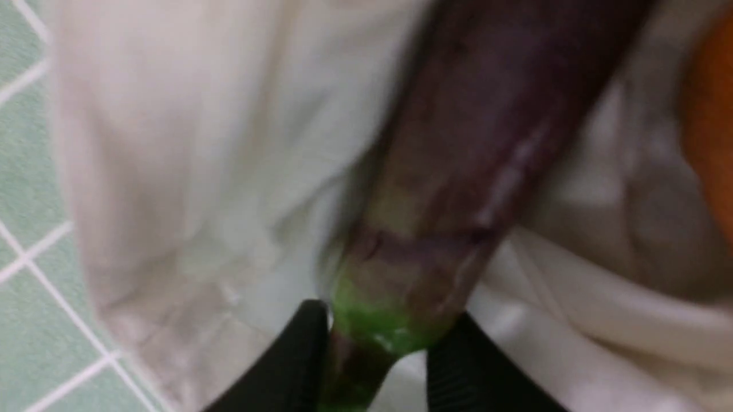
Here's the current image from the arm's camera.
Query: Tell me how far into the scene pixel (19, 44) sits, measured from the camera.
Options: 7.5 cm | 14.2 cm | 27.0 cm | 51.2 cm
Result: 14.2 cm
Query: Depth to pixel (83, 316), please.
Options: 23.1 cm | 15.8 cm | 49.3 cm | 33.8 cm
Result: 15.8 cm
Query: From where the camera sits, does pixel (302, 382) lie nearer than pixel (207, 234)?
Options: Yes | No
Result: Yes
Query: Give the depth of pixel (117, 326) relative to the camera.
Options: 79.8 cm | 14.7 cm | 45.4 cm | 25.9 cm
Result: 14.7 cm
Query: Find the real distance, not the image one, between pixel (117, 326) and pixel (19, 44).
Options: 8.3 cm | 13.7 cm | 5.0 cm
Result: 8.3 cm
Query: Let me check the distance from pixel (292, 383) to pixel (284, 362).
Result: 0.6 cm.
Query: From where this photo was taken, how far away is pixel (292, 383)?
Options: 8.2 cm | 15.7 cm
Result: 8.2 cm
